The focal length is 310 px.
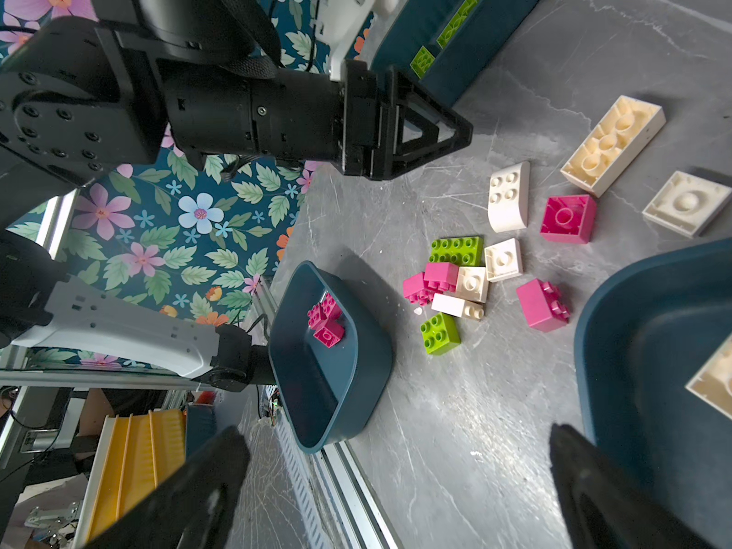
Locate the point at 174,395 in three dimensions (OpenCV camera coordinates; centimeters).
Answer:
(-53.7, 32.2, 93.9)

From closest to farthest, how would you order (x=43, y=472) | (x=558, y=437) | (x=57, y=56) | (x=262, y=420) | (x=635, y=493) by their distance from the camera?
(x=635, y=493)
(x=558, y=437)
(x=57, y=56)
(x=262, y=420)
(x=43, y=472)

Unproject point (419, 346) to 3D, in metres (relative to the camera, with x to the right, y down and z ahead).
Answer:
(0.064, 0.077, 0.352)

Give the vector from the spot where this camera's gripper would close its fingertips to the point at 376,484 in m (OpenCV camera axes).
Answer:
(0.006, 0.177, 0.262)

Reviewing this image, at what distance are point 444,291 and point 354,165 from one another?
0.586 feet

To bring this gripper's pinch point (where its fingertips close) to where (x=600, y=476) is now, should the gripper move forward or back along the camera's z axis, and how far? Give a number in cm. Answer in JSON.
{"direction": "back", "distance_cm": 2.7}

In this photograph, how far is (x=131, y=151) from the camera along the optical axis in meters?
0.195

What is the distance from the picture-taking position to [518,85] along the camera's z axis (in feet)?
1.033

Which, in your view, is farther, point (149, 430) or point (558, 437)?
point (149, 430)

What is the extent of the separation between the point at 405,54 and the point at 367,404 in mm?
480

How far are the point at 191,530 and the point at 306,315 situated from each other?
0.476 m

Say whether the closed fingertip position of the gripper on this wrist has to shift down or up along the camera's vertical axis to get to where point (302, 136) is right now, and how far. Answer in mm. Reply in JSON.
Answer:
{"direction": "up", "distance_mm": 137}

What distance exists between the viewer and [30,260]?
1.115ft

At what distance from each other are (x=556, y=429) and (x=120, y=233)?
2.795ft

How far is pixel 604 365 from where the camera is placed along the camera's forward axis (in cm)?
17.5

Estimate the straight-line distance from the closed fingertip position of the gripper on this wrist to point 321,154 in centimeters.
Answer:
18.8

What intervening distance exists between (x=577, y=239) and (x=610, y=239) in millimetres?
24

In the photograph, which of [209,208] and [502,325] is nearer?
[502,325]

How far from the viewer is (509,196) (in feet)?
0.905

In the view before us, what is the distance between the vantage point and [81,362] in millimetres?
749

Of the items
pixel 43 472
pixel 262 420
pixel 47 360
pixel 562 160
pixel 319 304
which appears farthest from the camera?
pixel 43 472

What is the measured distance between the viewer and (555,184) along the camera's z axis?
26.2 centimetres

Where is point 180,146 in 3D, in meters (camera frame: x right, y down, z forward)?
(-0.120, -0.079, 0.211)

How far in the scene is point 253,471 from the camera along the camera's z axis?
0.597 m

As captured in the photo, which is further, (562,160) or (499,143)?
(499,143)

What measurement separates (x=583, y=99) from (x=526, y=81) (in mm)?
72

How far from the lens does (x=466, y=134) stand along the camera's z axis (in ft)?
0.744
